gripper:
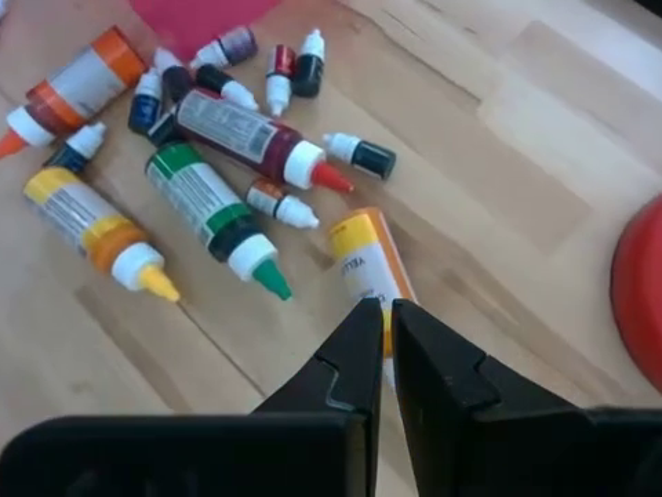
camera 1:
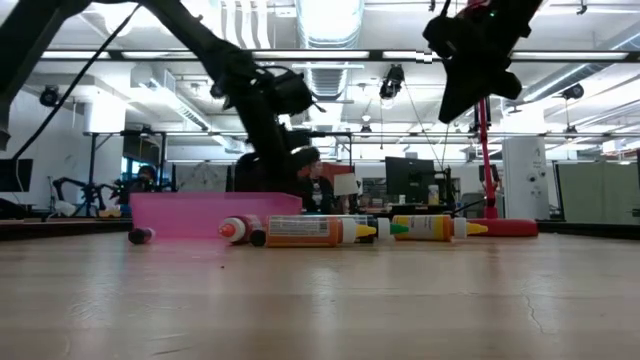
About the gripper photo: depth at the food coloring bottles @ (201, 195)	268 millimeters
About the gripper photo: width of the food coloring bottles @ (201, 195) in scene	33 millimeters
